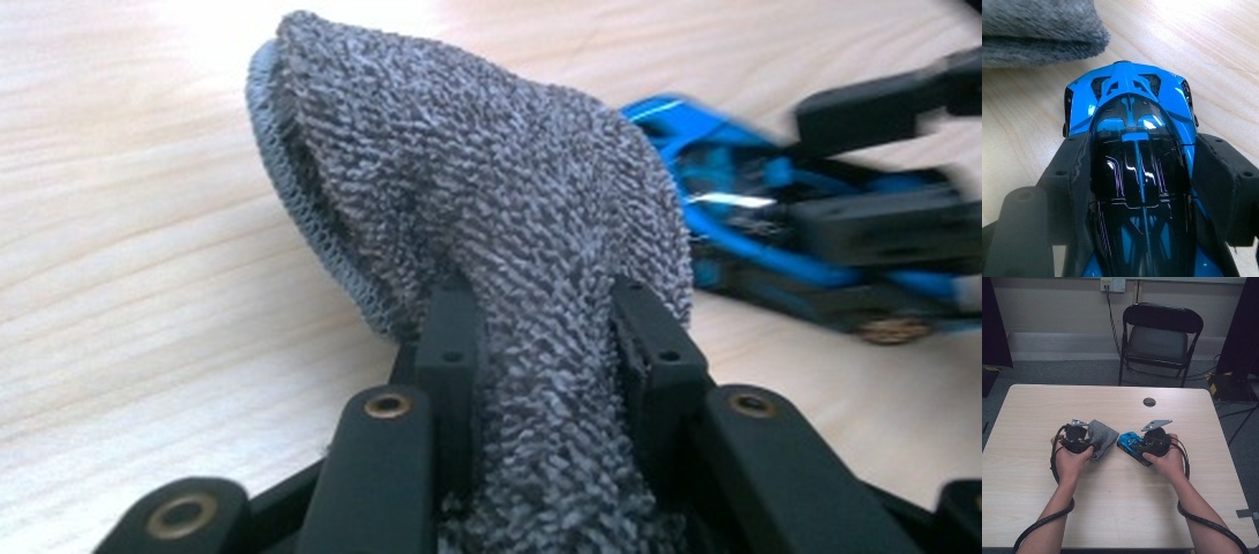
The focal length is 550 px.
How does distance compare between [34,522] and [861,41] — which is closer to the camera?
[34,522]

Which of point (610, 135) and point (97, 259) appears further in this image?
point (97, 259)

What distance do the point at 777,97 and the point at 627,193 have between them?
22.0 cm

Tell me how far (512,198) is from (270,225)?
0.348 ft

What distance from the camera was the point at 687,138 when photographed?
199 mm

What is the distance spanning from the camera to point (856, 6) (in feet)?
1.120

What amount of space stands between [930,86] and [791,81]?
4.20 inches

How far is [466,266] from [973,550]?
6.5cm

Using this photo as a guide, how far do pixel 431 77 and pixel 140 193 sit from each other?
0.117 metres

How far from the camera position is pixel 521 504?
6.9 centimetres

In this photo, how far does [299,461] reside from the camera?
0.135 m

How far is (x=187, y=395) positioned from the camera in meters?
0.136

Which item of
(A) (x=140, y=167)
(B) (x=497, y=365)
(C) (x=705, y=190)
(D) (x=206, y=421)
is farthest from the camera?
(C) (x=705, y=190)

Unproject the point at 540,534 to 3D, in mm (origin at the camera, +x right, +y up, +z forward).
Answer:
(6, -32, 67)

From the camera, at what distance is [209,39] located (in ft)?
0.645

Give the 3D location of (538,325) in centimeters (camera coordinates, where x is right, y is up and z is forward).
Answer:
(0.7, -0.7, 7.9)

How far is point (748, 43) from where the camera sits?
11.29 inches

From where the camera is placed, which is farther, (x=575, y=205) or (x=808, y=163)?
(x=808, y=163)

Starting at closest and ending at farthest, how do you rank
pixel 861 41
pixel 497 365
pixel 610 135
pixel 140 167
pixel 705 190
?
pixel 497 365 → pixel 610 135 → pixel 140 167 → pixel 705 190 → pixel 861 41

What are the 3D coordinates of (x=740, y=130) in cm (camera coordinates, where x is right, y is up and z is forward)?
(9.3, 5.5, 20.5)

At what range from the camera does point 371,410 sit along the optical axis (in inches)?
2.62

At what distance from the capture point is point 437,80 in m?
0.091

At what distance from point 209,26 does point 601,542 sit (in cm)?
21.6
